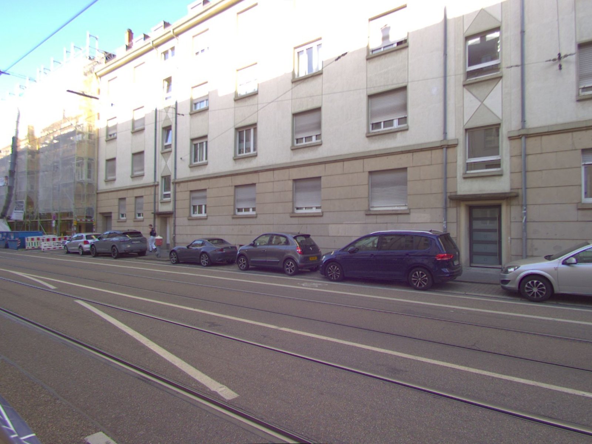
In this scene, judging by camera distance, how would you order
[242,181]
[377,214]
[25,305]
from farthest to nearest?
[242,181]
[377,214]
[25,305]

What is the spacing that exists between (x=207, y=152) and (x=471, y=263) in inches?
613

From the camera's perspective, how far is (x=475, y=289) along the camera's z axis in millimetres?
10291

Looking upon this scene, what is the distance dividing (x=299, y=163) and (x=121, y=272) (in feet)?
29.9

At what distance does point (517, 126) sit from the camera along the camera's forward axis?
12471 millimetres

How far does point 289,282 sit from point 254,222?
8.73 m

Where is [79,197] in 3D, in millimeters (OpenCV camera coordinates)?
(-19466, -2108, 32933)

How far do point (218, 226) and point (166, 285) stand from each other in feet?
37.4

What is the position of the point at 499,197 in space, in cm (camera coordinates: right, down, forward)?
(696, -80, 1276)

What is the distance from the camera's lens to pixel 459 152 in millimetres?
13562

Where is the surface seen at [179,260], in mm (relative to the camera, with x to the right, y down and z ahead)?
(-5547, 1771, 17446)

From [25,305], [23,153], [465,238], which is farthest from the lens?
[23,153]

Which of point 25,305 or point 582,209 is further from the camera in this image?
point 582,209

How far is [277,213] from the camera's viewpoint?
18.7m

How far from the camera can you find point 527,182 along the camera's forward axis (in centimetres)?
1219

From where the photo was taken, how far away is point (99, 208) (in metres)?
30.7

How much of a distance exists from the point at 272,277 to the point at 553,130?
10206 mm

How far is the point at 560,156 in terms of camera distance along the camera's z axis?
11.7 m

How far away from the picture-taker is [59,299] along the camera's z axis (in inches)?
305

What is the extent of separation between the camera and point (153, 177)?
1018 inches

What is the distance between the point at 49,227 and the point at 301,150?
1261 inches

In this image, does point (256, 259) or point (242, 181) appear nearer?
point (256, 259)

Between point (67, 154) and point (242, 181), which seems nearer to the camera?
point (242, 181)
